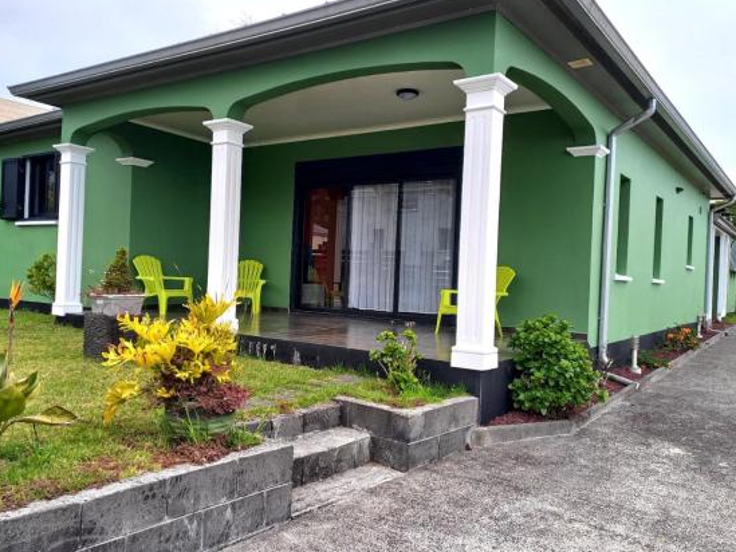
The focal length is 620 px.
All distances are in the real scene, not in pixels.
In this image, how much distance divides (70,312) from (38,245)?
2.37m

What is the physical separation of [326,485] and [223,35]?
4042 millimetres

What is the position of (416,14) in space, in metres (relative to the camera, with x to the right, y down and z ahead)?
(0.37, -2.00, 4.69)

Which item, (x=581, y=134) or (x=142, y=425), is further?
(x=581, y=134)

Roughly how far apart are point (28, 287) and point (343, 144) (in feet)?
16.2

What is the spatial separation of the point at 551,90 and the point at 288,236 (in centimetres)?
458

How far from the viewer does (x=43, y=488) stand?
2.28m

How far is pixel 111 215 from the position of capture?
8.45 metres

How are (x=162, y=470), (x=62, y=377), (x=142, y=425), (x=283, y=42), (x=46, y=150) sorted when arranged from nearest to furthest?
(x=162, y=470), (x=142, y=425), (x=62, y=377), (x=283, y=42), (x=46, y=150)

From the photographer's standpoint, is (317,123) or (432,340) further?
(317,123)

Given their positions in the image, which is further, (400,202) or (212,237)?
(400,202)

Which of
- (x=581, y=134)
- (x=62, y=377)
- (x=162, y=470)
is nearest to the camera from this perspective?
(x=162, y=470)

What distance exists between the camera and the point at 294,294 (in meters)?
8.82

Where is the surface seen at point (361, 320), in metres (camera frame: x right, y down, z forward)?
(-0.09, 0.57, 7.92)

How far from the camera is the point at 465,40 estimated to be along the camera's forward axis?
4.59 m

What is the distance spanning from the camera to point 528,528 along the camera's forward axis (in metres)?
3.16

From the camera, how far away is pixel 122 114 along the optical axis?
6.85 m

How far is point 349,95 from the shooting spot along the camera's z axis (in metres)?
6.67

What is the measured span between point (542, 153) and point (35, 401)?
5393 mm

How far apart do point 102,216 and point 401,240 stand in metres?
4.18

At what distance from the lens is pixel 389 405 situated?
13.4 feet

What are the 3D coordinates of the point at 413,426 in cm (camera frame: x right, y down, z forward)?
(28, 94, 390)

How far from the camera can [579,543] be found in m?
3.03
